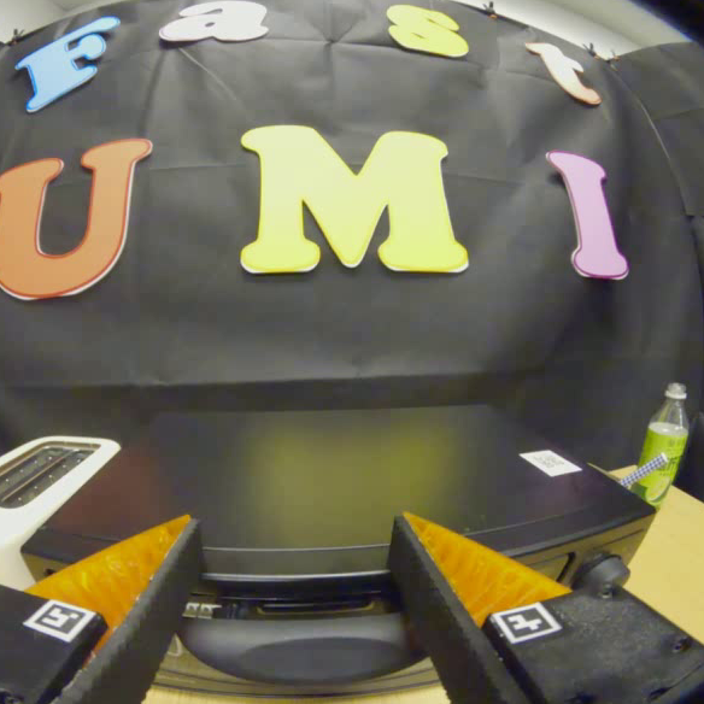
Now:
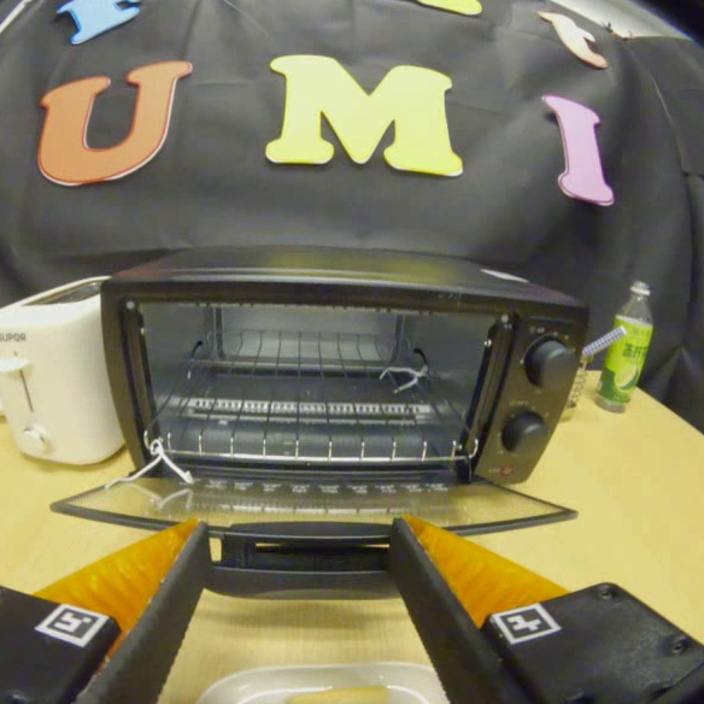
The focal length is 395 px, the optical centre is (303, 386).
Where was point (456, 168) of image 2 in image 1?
[461, 261]
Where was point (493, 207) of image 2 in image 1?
[505, 305]
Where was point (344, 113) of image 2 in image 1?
[329, 202]
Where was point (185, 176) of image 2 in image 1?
[151, 291]
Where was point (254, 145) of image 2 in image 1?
[228, 249]
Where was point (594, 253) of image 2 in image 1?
[610, 334]
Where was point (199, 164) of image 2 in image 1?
[166, 276]
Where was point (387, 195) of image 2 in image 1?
[385, 305]
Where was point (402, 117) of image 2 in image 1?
[395, 201]
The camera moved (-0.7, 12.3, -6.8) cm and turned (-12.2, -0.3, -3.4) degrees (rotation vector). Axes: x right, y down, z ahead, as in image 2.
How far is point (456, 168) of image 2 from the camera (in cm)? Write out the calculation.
Same point in image 1: (461, 261)
Lens distortion: too large to triangulate
Estimated depth ≈ 54.5 cm
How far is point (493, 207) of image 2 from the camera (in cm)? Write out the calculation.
Same point in image 1: (505, 305)
Lens distortion: too large to triangulate
Estimated depth ≈ 56.1 cm
